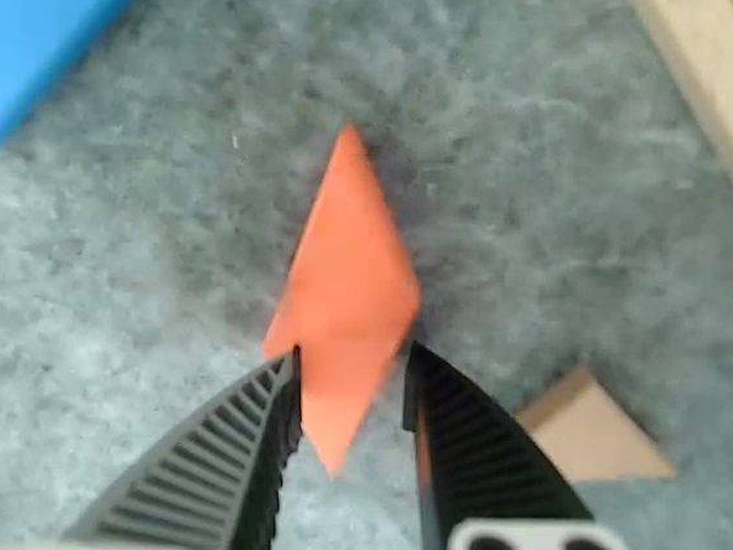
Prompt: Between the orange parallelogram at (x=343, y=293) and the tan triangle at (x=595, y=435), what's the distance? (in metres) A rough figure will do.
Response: Roughly 0.06 metres

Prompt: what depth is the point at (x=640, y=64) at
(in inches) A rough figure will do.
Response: Roughly 4 inches

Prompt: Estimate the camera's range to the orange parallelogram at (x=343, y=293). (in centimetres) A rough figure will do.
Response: Roughly 11 centimetres

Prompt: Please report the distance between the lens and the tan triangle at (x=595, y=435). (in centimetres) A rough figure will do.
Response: Roughly 12 centimetres

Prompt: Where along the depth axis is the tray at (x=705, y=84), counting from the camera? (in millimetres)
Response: Roughly 93 millimetres

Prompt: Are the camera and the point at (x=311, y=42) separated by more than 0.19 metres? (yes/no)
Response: No

